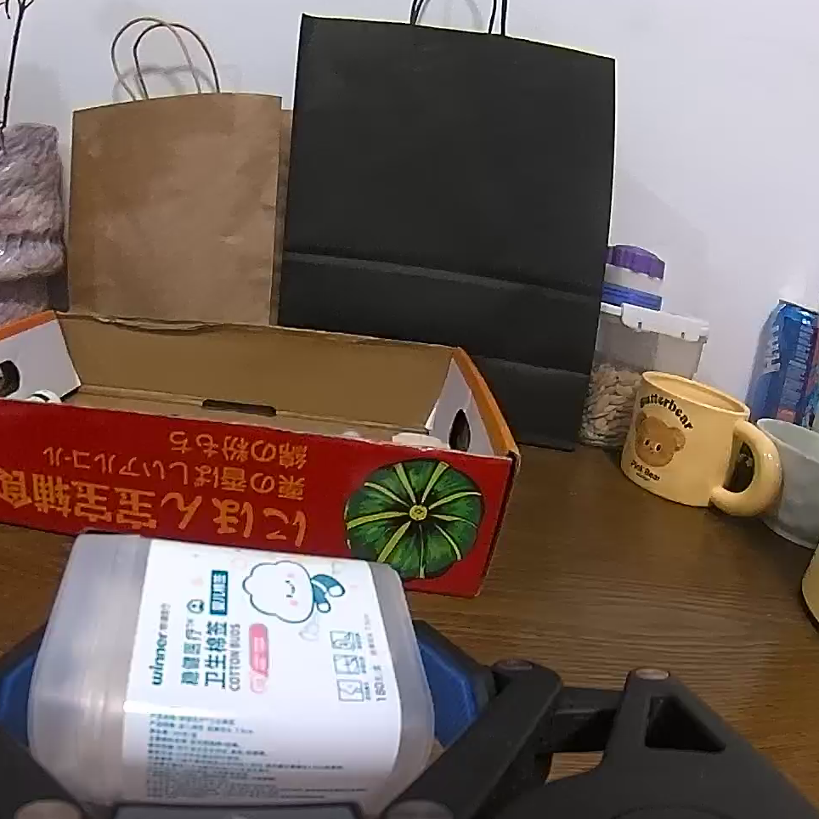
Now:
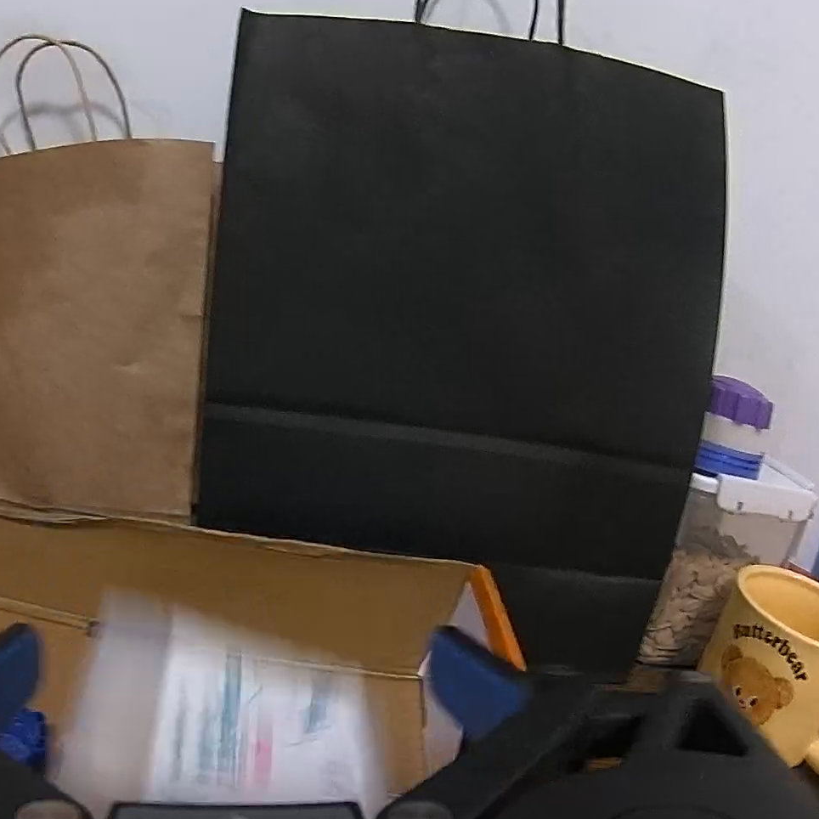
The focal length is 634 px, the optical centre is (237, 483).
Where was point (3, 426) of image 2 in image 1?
[133, 282]
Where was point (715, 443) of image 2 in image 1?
[624, 286]
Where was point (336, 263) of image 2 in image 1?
[363, 168]
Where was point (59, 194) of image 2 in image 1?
[176, 127]
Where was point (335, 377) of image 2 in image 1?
[364, 236]
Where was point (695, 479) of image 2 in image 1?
[604, 306]
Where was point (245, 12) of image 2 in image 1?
[304, 16]
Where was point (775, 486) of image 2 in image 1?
[670, 315]
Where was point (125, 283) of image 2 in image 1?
[224, 184]
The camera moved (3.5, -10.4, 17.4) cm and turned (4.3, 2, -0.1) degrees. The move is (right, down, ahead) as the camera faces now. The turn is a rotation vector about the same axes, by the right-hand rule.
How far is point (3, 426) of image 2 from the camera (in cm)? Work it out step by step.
Match in image 1: (133, 282)
Lens distortion: too large to triangulate
Depth by eye: about 38.3 cm
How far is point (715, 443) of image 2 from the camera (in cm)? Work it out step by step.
Match in image 1: (624, 286)
Lens distortion: too large to triangulate
Depth by eye: about 27.0 cm
